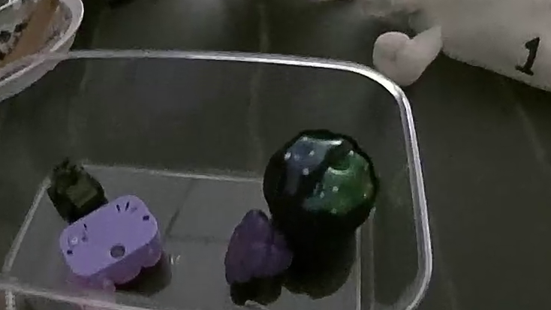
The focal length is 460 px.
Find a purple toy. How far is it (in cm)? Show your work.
Position in the image: (112, 242)
Edge pixels: (68, 267), (157, 223)
Size in the image = √((157 − 68)² + (267 − 223)²) = 99 px
Physical size ≈ 5.6 cm
Depth = focal length × physical size ÷ size in the image = 460 × 5.6 ÷ 99 = 26.0 cm
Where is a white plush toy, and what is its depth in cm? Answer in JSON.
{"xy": [509, 15], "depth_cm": 34.5}
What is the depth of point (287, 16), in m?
0.443
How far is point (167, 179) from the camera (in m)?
0.311
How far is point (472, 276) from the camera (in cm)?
26.6
